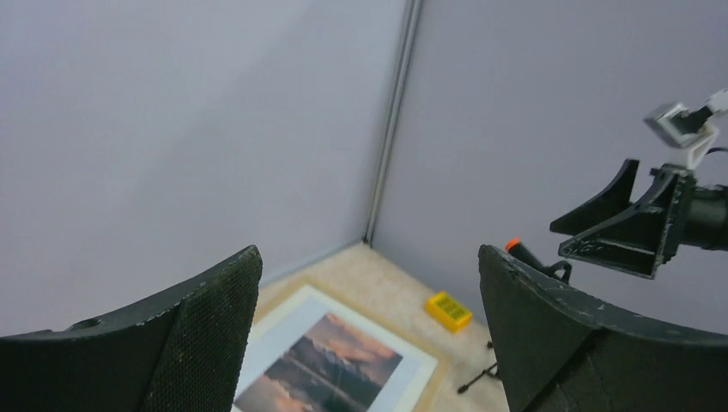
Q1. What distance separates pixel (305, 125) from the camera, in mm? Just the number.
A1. 830

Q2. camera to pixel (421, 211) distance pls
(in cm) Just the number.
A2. 105.3

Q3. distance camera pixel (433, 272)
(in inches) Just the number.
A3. 42.4

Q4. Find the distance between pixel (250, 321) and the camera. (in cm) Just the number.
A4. 13.3

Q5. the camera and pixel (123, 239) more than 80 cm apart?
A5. No.

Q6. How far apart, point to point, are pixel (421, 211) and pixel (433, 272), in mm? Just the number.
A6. 183

